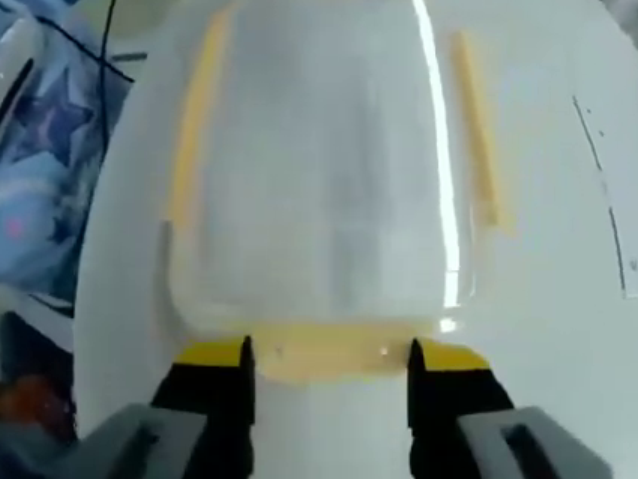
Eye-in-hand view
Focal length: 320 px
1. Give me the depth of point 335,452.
19.6 centimetres
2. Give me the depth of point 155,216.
22.9 centimetres
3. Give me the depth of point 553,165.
27.6 centimetres
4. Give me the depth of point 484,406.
6.4 centimetres
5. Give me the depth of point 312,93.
22.6 centimetres
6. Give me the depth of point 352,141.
22.0 centimetres
